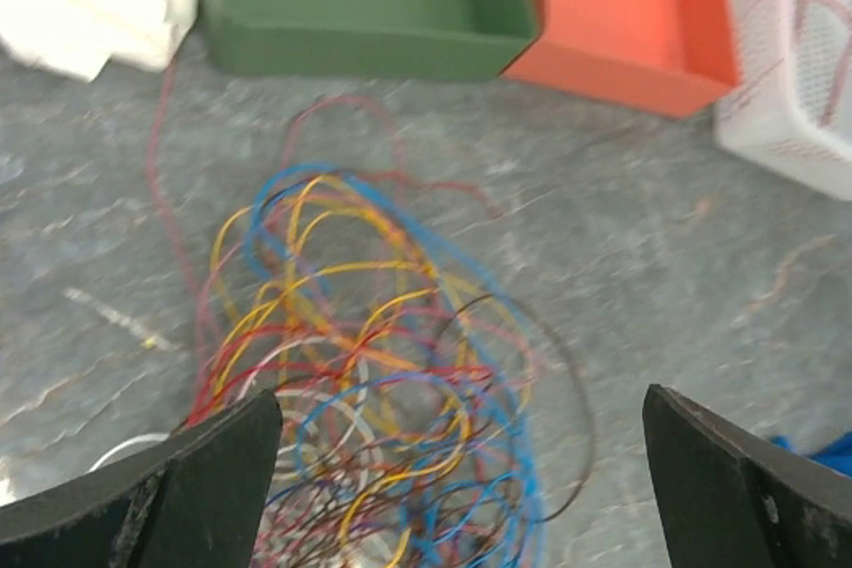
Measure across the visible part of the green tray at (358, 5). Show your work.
Physical size ≈ 20.4 cm
Opposite edges: (202, 6), (532, 6)
Size in the image = 532 − 202 = 330 px
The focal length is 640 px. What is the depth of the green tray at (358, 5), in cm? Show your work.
Distance = focal length × physical size / size in the image = 640 × 20.4 / 330 = 39.6 cm
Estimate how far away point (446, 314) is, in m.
0.428
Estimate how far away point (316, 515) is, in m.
0.362
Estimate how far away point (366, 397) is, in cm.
39.3
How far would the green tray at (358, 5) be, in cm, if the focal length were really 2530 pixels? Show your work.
Distance = focal length × physical size / size in the image = 2530 × 20.4 / 330 = 156.4 cm
